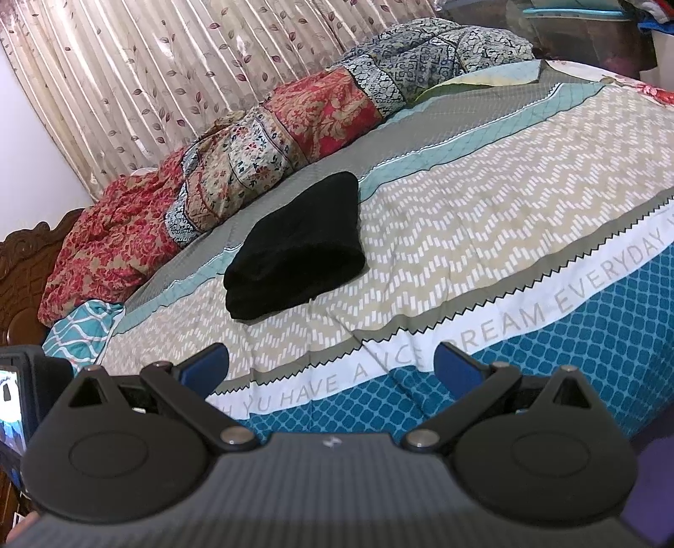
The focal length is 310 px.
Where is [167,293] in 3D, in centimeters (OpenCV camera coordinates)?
(-39.6, 5.6, 70.1)

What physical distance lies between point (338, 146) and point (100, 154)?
4.344 ft

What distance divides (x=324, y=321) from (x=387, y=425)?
6.16 inches

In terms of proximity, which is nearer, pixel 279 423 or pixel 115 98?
pixel 279 423

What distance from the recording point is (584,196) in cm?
24.6

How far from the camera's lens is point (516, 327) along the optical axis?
8.35 inches

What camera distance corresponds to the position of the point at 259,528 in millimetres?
34

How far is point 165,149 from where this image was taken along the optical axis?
1.29 metres

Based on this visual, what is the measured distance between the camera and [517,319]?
8.53 inches

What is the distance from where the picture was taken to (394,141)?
61.2cm

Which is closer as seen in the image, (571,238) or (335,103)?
(571,238)

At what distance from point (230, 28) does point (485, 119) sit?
117.6 centimetres

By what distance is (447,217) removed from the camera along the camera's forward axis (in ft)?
1.12

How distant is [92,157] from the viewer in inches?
47.90

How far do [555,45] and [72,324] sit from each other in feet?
5.42

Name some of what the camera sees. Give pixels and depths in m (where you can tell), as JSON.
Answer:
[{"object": "carved wooden headboard", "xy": [25, 270]}, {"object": "bed", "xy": [295, 122], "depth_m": 0.707}]

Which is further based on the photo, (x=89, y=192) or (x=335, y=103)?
(x=89, y=192)

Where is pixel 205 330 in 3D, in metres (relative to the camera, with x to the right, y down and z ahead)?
(-0.199, 0.097, 0.476)
